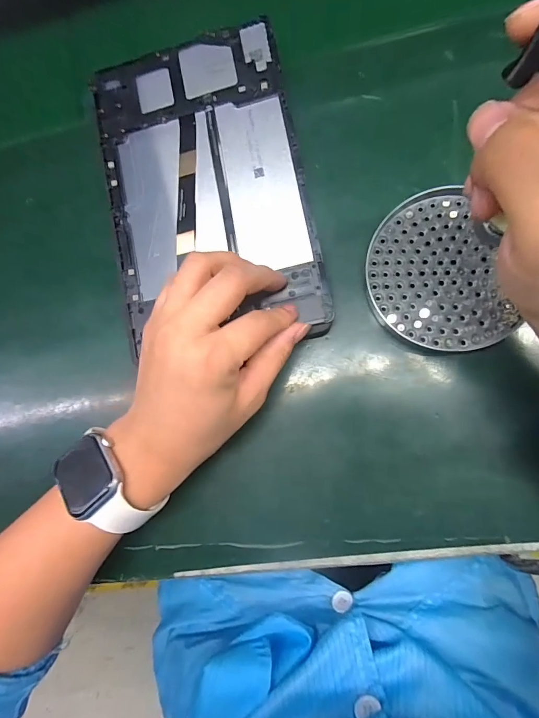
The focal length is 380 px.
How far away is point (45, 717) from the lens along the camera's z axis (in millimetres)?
1028

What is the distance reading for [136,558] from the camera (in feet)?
0.974

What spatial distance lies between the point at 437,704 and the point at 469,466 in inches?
7.50

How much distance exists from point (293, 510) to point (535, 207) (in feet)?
0.787

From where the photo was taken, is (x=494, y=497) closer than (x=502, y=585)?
Yes

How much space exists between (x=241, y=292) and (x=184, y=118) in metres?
0.168

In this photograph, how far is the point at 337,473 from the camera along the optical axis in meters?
0.285

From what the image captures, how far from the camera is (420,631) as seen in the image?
13.68 inches

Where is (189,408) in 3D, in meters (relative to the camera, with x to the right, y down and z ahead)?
(-0.046, 0.028, 0.217)

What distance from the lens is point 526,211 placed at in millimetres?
134

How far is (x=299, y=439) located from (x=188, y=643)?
0.875 feet

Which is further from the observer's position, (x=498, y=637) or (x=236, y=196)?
(x=498, y=637)

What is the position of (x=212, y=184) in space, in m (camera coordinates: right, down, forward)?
(-0.043, -0.132, 0.288)

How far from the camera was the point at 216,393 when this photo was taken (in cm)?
21.6

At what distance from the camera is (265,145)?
284 millimetres

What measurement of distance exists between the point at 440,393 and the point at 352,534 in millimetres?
119

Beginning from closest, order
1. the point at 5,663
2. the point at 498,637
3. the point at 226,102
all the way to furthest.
the point at 5,663 → the point at 226,102 → the point at 498,637

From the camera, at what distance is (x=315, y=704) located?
293mm

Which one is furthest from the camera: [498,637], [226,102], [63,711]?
[63,711]

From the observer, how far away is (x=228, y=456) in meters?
0.291

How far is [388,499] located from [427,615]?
0.566 ft

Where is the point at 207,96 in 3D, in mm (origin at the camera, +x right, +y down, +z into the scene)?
(-47, -200, 291)

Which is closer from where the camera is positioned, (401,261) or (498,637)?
(401,261)
